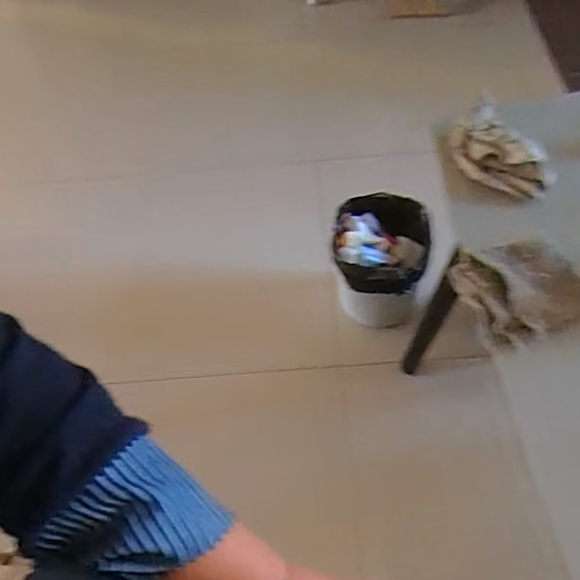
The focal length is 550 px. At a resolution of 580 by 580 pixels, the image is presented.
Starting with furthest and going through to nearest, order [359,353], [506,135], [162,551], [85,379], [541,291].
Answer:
[359,353]
[506,135]
[541,291]
[85,379]
[162,551]

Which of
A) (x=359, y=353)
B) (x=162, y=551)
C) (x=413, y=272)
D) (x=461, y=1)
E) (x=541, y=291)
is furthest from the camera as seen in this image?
(x=461, y=1)

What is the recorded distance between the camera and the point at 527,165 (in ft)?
2.26

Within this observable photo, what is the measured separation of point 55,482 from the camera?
0.940 feet

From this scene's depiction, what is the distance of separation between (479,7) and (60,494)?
260.8 centimetres

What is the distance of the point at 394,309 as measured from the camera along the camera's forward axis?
4.760 feet

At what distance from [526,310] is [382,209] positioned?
0.79m

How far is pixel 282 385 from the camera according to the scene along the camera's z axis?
1363 mm

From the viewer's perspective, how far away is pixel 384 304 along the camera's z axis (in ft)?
4.83

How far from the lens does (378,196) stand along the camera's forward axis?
1.32m

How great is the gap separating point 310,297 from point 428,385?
396 millimetres

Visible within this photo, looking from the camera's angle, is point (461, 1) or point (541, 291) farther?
point (461, 1)

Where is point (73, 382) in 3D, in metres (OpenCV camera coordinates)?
(-0.123, 0.053, 0.317)

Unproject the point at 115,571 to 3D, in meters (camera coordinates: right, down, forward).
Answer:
(-0.089, 0.144, 0.284)

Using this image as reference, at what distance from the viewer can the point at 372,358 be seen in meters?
1.37

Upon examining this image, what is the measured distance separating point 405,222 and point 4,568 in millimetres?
1103

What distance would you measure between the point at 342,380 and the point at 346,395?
3.8 cm

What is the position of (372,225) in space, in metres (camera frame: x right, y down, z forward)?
(0.200, -0.157, 1.335)

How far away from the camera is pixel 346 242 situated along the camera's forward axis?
1257mm

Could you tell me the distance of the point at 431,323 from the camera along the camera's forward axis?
3.785ft

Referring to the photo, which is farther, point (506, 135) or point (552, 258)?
point (506, 135)

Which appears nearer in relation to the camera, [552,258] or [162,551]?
[162,551]

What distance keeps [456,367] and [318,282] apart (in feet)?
1.40
